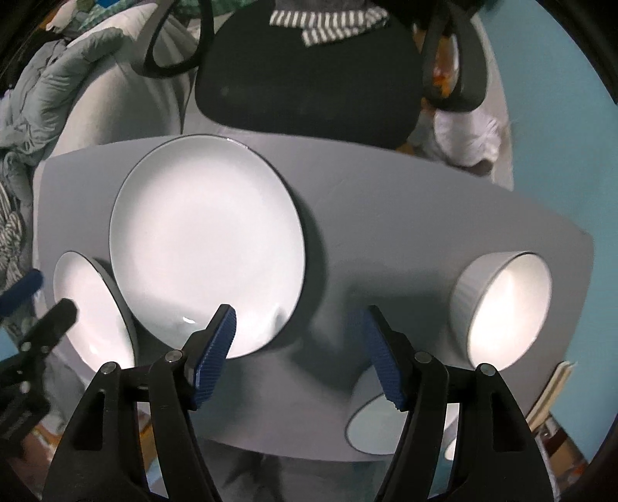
- Looking from the camera, how much further away is point column 372, row 97 than point column 291, row 411 (metres)?
= 0.143
- which of point column 250, row 116 and point column 171, row 225 does the camera see from farther away
= point column 250, row 116
- What's the range from the camera to point column 296, row 130 (metres)?
= 0.406
- Q: distance between point column 296, row 130 and point column 466, row 362 (metres)?
= 0.455
- depth from camera for point column 390, row 347
Measure in metres.
= 0.082
- Where along the depth axis is point column 466, row 362, counting from the camera (metres)?
= 0.198
- Work out how far point column 390, row 347 is from point column 372, row 97. Measure in metres.
= 0.439
